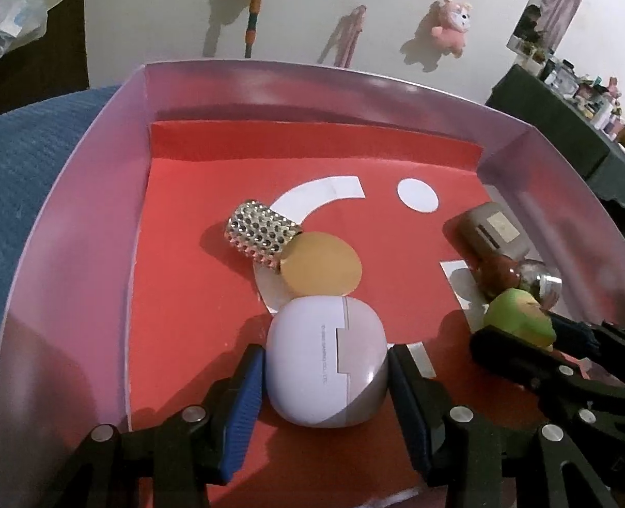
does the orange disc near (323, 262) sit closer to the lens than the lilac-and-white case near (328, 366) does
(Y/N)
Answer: N
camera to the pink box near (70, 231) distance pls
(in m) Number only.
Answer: 0.082
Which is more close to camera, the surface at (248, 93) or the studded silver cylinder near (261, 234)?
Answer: studded silver cylinder near (261, 234)
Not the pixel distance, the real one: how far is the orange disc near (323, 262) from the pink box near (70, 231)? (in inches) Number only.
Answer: 4.1
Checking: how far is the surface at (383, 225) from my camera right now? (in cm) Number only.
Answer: 19.1
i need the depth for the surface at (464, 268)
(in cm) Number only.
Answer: 18.5
